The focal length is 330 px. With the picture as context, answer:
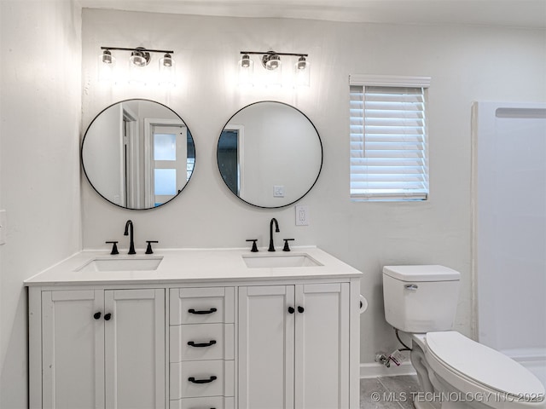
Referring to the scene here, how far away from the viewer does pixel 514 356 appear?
86.3 inches

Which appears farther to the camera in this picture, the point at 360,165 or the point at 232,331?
the point at 360,165

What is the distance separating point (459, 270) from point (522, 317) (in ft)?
1.71

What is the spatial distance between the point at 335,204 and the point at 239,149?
72 cm

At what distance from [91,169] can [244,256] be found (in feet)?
3.47

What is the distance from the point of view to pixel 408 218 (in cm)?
221

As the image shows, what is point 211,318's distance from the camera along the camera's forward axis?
57.9 inches

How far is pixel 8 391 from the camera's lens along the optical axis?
1244 mm

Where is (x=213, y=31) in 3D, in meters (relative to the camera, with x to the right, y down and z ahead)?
(-0.37, -1.09, 2.06)

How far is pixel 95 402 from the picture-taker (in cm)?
141

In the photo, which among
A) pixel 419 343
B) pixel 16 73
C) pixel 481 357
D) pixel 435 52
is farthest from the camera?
pixel 435 52

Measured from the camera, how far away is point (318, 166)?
6.95 ft

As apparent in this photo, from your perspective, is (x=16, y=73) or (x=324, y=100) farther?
(x=324, y=100)

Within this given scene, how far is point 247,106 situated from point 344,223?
3.21 ft

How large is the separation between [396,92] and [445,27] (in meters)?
0.55

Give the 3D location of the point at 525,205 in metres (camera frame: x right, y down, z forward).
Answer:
(1.72, 0.01, 2.23)

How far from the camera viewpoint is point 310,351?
5.00 ft

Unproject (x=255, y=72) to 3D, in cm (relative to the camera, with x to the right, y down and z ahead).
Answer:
(-11, -84, 208)

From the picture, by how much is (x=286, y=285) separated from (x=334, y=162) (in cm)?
98

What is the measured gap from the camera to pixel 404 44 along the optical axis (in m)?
2.19

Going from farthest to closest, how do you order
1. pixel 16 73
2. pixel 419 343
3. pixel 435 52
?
pixel 435 52, pixel 419 343, pixel 16 73

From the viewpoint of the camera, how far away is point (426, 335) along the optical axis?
1.86 m

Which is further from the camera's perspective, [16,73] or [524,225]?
[524,225]
